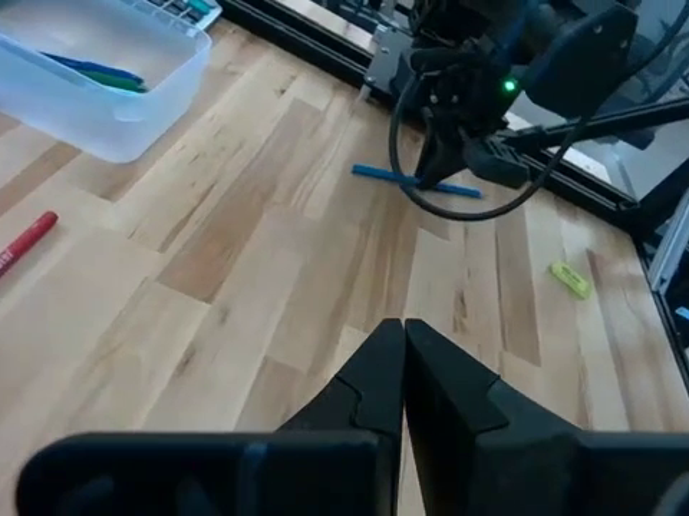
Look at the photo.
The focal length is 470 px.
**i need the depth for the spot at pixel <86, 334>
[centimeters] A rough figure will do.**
26 centimeters.

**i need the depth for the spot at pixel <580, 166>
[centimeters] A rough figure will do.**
65 centimeters.

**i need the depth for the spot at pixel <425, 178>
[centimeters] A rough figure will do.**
46 centimeters.

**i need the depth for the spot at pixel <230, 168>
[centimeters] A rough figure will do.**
39 centimeters.

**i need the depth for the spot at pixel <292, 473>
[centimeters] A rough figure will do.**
3 centimeters.

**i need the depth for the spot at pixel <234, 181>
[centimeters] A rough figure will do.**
38 centimeters.

